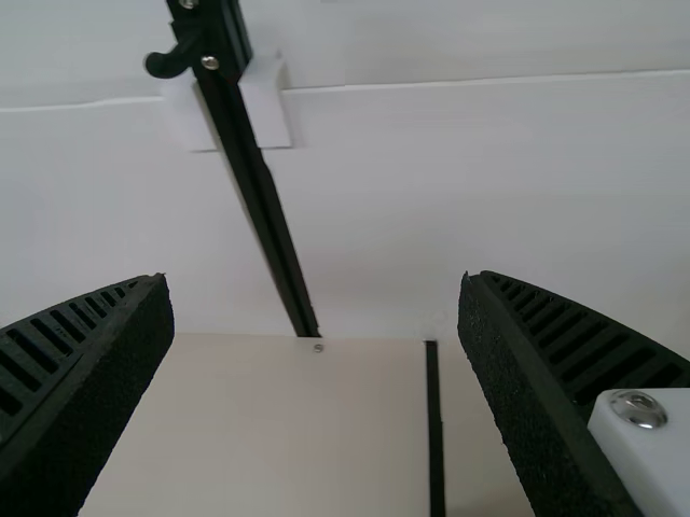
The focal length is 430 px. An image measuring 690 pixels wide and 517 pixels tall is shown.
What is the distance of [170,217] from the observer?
47.5cm

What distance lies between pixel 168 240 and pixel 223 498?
1.068 feet

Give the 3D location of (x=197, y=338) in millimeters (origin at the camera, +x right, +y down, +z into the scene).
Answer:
(-236, 129, 676)

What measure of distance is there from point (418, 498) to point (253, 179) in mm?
410

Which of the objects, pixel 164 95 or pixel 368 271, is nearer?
pixel 164 95

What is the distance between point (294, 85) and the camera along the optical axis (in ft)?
1.14

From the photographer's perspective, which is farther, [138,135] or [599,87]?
[138,135]

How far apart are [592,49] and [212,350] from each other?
2.087 feet

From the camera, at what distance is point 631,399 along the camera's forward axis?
0.06 metres

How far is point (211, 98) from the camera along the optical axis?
0.34 metres

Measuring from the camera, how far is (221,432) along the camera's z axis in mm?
576

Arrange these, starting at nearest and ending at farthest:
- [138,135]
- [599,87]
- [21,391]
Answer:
1. [21,391]
2. [599,87]
3. [138,135]

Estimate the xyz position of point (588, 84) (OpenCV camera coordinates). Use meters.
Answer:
(0.184, -0.131, 0.318)

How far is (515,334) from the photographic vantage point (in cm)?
8.5

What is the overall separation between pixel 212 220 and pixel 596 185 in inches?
15.29

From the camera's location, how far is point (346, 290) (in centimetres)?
54.8

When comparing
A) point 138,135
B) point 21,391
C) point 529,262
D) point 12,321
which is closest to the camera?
point 21,391

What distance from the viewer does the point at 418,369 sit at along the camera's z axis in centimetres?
60.1

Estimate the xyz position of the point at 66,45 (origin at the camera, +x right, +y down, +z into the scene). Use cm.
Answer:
(-28.6, -21.7, 42.9)

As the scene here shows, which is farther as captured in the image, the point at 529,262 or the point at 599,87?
the point at 529,262

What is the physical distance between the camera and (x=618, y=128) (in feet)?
1.12

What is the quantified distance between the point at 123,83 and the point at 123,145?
0.10 metres

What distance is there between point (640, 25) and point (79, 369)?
0.56 metres
